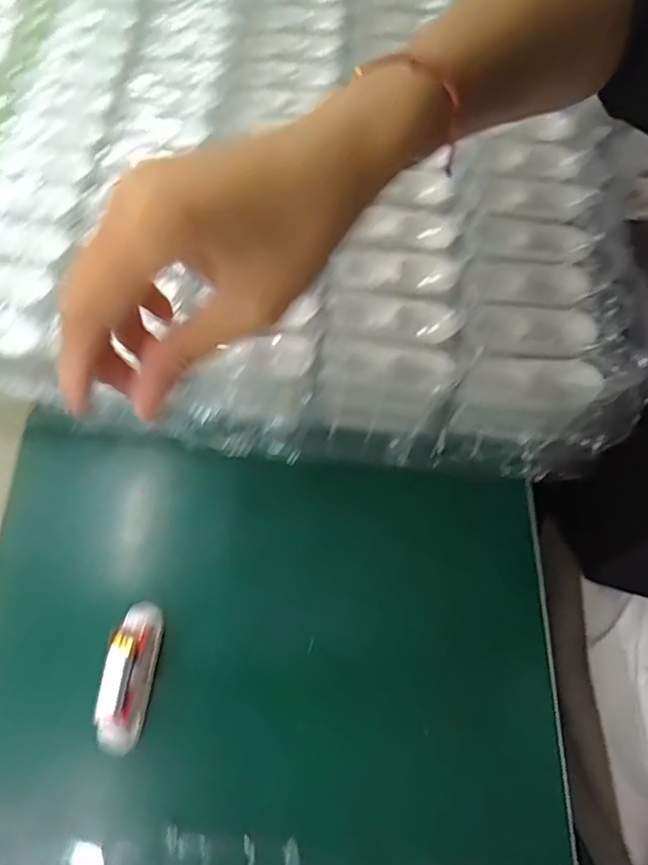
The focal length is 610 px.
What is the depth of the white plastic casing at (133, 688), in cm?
30.1
